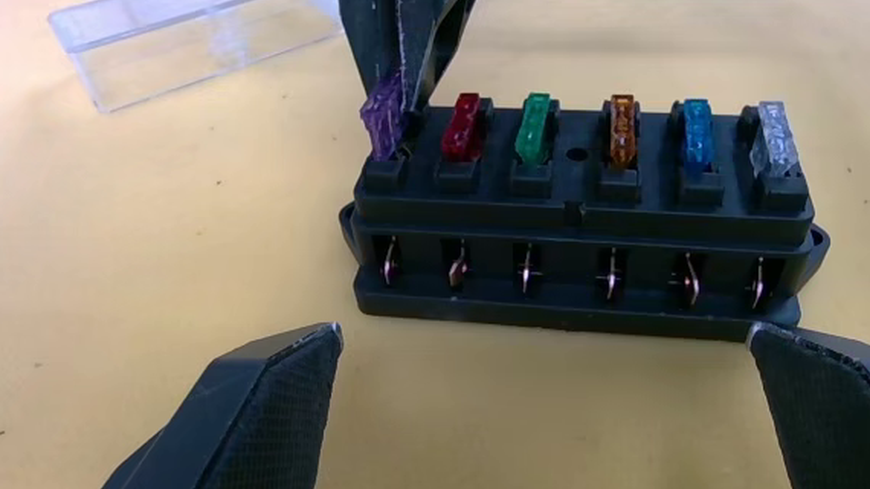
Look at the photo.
Q: Would a sticker reading 'bigger of the pair' be misplaced if it went on the purple fuse at 382,113 rather than the small black rectangular fuse box at 615,219?
A: yes
Q: If a lidar swept both from the same distance, which of the purple fuse at 382,113 or the small black rectangular fuse box at 615,219 would it hit with fewer beams?
A: the purple fuse
